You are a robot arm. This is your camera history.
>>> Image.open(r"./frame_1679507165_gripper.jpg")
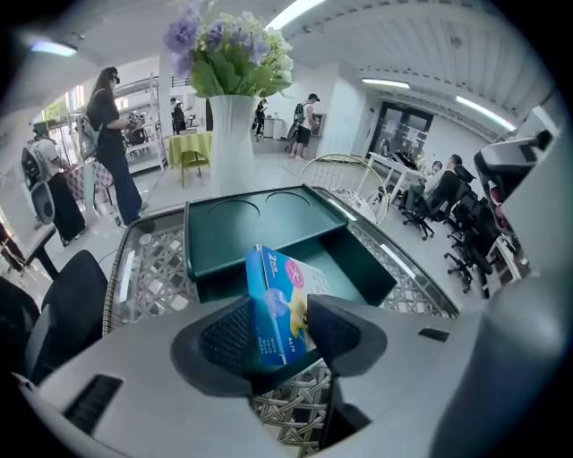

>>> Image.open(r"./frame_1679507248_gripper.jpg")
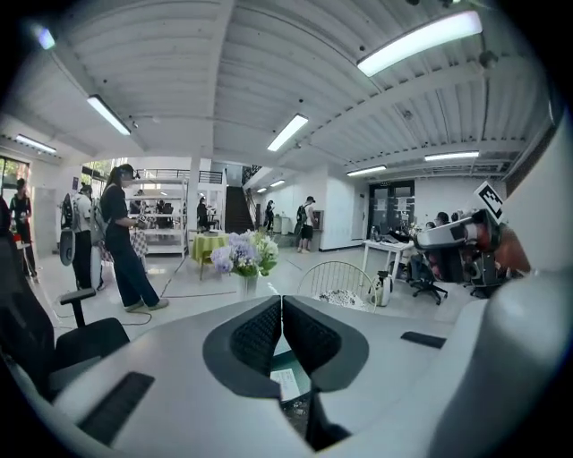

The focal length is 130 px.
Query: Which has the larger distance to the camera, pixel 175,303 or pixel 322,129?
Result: pixel 322,129
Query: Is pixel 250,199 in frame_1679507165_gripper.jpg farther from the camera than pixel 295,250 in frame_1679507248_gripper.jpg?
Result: No
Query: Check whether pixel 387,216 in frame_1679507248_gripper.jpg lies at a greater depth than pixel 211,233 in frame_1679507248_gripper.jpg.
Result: Yes
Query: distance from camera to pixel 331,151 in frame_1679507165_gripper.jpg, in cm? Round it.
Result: 354
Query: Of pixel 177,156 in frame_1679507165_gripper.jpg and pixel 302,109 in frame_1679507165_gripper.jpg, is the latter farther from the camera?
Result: Yes
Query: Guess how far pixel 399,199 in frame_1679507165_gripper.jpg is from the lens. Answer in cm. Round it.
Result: 219
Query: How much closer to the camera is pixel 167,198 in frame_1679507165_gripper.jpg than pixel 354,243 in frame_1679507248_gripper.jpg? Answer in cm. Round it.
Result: 337
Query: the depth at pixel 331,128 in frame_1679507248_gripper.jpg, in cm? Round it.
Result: 206
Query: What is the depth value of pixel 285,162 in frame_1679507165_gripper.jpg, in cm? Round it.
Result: 309
